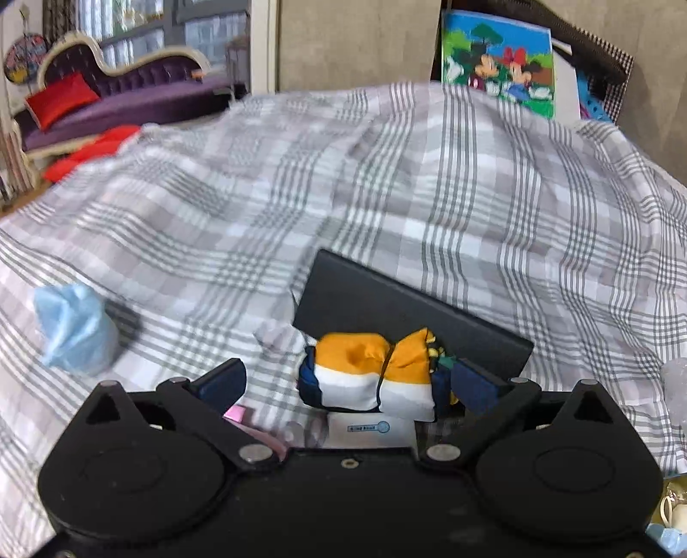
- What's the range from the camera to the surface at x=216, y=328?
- Approximately 9.6 in
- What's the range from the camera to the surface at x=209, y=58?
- Approximately 52.2 in
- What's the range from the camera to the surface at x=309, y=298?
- Approximately 9.2 in
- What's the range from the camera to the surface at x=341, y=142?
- Approximately 15.2 in
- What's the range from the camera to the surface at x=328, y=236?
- Approximately 13.4 in
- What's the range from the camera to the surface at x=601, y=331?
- Approximately 11.7 in
